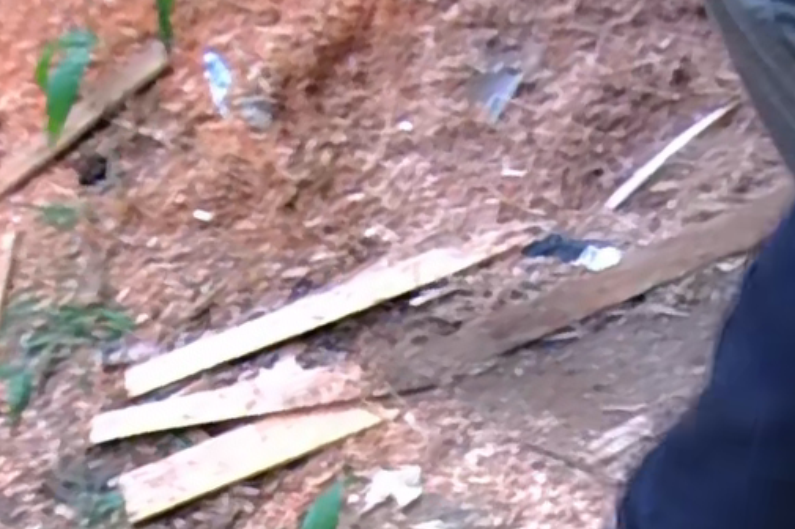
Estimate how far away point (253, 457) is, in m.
0.814
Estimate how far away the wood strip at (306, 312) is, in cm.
89.2
